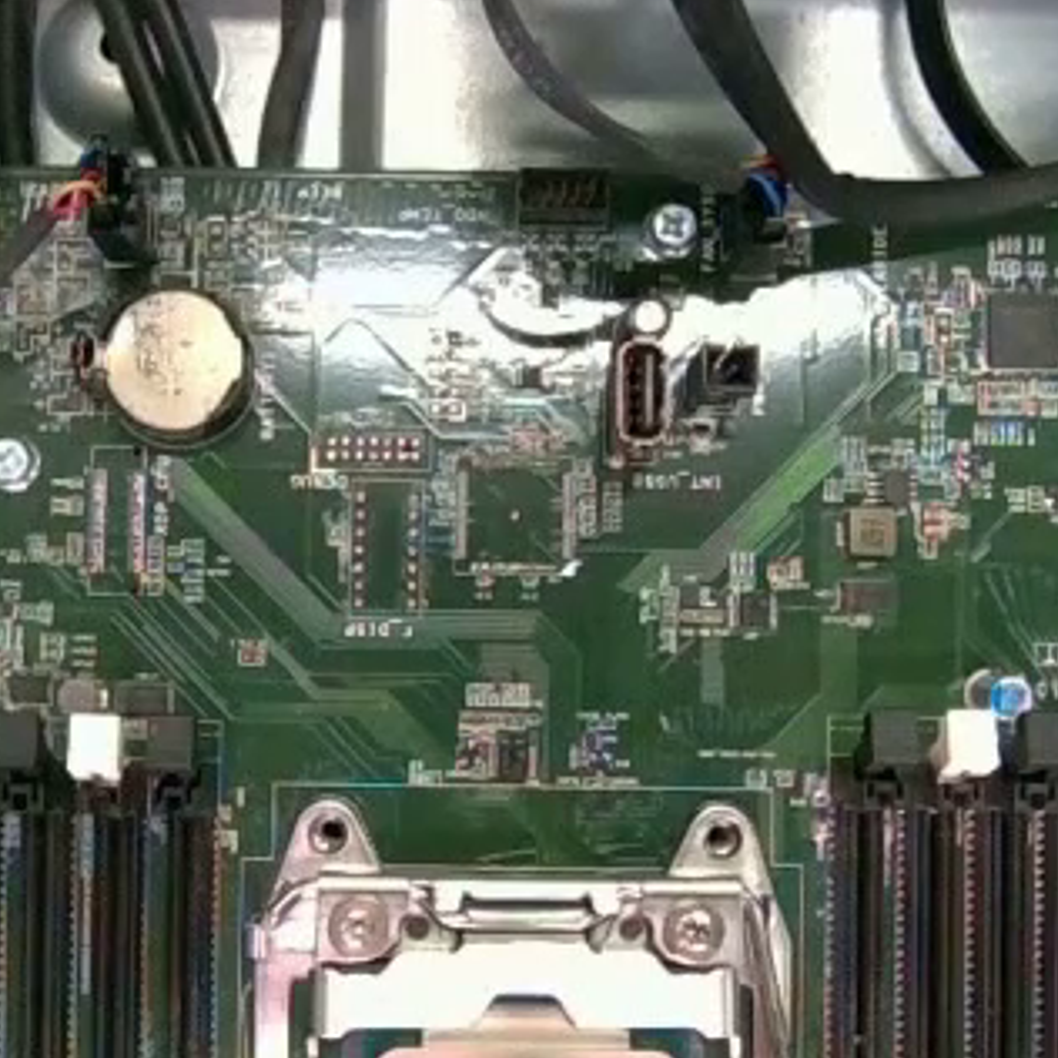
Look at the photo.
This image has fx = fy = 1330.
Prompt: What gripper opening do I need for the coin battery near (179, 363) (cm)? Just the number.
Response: 2.0

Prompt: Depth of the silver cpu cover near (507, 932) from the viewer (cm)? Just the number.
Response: 18.3

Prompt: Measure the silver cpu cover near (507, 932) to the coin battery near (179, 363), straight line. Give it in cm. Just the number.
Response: 9.1

